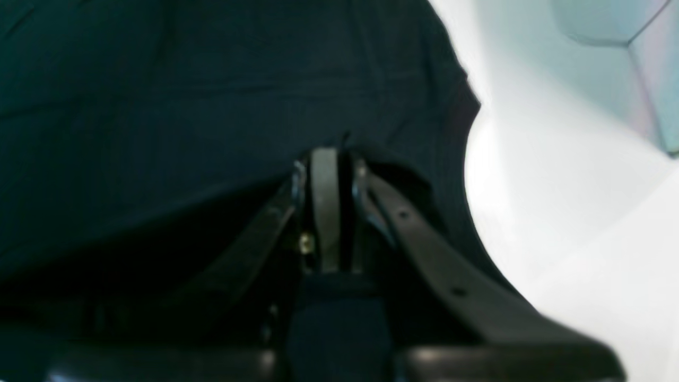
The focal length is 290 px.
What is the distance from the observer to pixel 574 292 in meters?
0.20

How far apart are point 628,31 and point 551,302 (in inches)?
9.75

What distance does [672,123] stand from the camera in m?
0.21

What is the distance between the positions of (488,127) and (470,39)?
8.4 cm

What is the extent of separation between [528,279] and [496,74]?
163mm

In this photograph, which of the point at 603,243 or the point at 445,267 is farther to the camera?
the point at 603,243

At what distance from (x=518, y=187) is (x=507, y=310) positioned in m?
0.19

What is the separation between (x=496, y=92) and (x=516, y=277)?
0.14 meters

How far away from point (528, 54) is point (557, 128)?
70 mm

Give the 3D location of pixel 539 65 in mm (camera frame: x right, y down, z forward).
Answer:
(167, -106, 242)

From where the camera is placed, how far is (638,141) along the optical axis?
0.734 feet

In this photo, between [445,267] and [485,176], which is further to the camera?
[485,176]

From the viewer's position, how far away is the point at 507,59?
0.24 m

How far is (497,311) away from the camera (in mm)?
52

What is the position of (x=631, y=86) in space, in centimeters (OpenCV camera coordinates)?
(24.0, -8.7, 23.6)

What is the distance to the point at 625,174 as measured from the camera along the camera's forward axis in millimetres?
217

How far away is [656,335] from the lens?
19.1cm

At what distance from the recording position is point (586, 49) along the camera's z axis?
246 mm

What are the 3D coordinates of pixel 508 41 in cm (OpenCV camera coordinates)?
(14.5, -12.9, 24.9)

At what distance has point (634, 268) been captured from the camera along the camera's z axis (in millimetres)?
202
